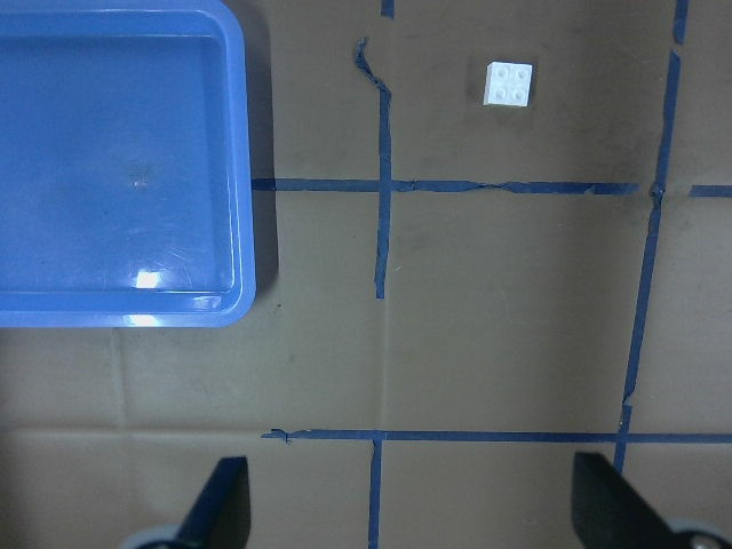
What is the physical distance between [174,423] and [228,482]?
1.410ft

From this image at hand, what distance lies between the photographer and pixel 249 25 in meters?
0.43

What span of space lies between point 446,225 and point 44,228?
35.8 cm

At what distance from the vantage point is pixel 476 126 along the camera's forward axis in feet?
1.48

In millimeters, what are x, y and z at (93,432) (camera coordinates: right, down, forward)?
(-270, 155, 521)

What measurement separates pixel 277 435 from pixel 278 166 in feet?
0.84

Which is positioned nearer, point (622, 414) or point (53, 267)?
point (53, 267)

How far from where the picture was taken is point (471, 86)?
0.44 meters

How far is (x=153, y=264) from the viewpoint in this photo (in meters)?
0.48

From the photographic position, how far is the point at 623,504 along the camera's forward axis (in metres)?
0.12

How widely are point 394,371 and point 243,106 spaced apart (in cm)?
26.9

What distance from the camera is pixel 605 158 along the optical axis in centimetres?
45.7

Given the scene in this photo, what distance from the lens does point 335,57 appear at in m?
0.44

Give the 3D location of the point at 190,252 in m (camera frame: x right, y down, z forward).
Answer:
(-0.160, -0.020, 0.478)

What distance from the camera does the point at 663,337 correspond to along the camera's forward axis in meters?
0.49

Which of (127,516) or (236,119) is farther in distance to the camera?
(127,516)

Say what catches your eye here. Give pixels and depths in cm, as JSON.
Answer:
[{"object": "tray", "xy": [127, 173], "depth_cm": 46.2}]

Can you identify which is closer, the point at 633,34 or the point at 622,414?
the point at 633,34
